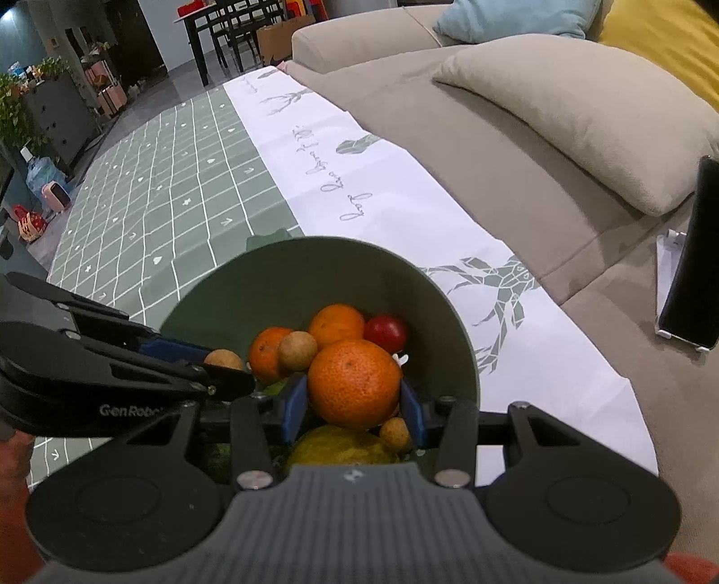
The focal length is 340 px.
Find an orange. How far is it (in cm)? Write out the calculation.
Position in the image: (353, 378)
Opposite edges: (348, 428), (359, 339)
Size in pixels = sqrt((359 - 348)**2 + (428 - 339)**2) = 90 px
Actual size ~ 3.8 cm
Distance = focal length * actual size / size in pixels = 340 * 3.8 / 90 = 14.4 cm
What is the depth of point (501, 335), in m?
0.24
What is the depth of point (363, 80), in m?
0.57
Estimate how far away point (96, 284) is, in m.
0.37
